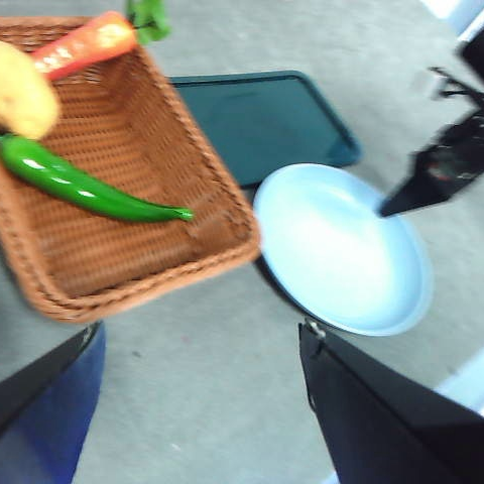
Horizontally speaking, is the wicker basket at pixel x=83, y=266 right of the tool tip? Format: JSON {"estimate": false}
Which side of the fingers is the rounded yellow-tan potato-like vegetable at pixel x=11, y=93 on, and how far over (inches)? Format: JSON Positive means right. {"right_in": -5.9}
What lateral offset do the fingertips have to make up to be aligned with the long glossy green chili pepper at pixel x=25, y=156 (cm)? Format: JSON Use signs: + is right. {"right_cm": -13.9}
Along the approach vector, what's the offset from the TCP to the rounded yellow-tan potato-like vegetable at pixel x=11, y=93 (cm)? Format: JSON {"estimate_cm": 26.1}
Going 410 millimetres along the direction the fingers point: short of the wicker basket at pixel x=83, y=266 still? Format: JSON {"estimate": false}
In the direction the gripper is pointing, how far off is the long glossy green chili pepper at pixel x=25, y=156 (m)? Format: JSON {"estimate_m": 0.243}
